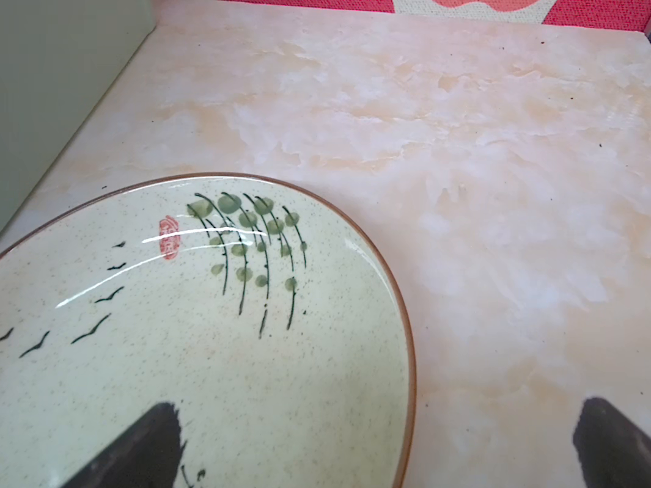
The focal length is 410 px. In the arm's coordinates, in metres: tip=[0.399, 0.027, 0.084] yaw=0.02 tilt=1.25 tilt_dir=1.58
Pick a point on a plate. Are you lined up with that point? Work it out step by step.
Plate: at (206, 292)
Where the gripper would land if lowered straight down: (366, 477)
Gap right in the picture ~ -0.076 m
Gap up in the picture ~ 0.076 m
Picture right, in the arm's axes = (cos(yaw), sin(yaw)) = (cos(0.02), sin(0.02)) = (1.000, 0.020)
Picture up, in the arm's axes = (-sin(yaw), cos(yaw)) = (-0.020, 1.000)
Move = gap right * picture right + gap up * picture up = -0.076 * (1.000, 0.020) + 0.076 * (-0.020, 1.000) = (-0.078, 0.074) m
New position = tip + move = (0.399, 0.027) + (-0.078, 0.074) = (0.321, 0.101) m
Distance to move = sqrt((-0.078)**2 + 0.074**2) = 0.108 m
Lined up (within 0.02 m)? 0.108 >= 0.02, so no
